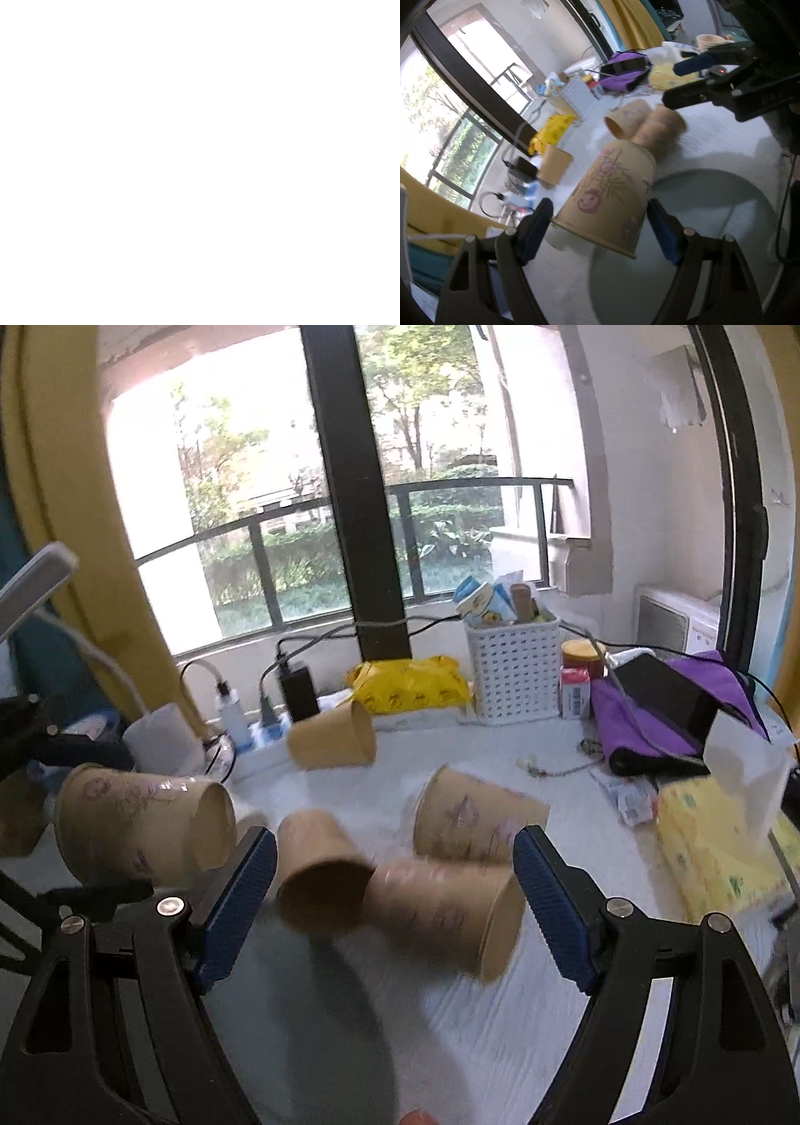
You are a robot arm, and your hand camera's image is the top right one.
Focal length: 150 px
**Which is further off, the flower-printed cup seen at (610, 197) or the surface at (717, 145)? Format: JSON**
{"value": "surface at (717, 145)"}

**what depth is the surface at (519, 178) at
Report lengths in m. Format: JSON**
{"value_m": 0.347}

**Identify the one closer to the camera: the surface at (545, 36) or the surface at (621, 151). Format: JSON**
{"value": "surface at (621, 151)"}

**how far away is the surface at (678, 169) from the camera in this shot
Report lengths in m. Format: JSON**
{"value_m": 0.228}

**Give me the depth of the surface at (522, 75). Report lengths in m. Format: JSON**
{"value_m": 1.754}

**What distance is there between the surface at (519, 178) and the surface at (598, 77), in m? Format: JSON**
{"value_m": 0.403}

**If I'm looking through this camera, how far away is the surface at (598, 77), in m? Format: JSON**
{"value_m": 0.466}

